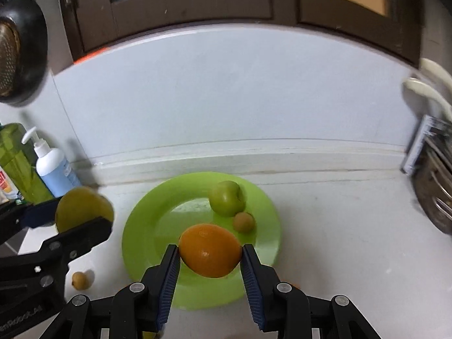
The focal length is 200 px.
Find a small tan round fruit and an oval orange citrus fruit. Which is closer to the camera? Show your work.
Small tan round fruit: pixel (244, 221), depth: about 26.0 cm
Oval orange citrus fruit: pixel (210, 249), depth: about 10.5 cm
Comparison: 10.5 < 26.0
Closer to the camera: oval orange citrus fruit
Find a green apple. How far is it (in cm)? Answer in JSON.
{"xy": [226, 197], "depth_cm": 26.8}
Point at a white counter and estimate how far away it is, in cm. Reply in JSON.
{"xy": [353, 264], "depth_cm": 21.8}
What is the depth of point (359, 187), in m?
0.311
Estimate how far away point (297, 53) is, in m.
0.211
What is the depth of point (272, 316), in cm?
6.3
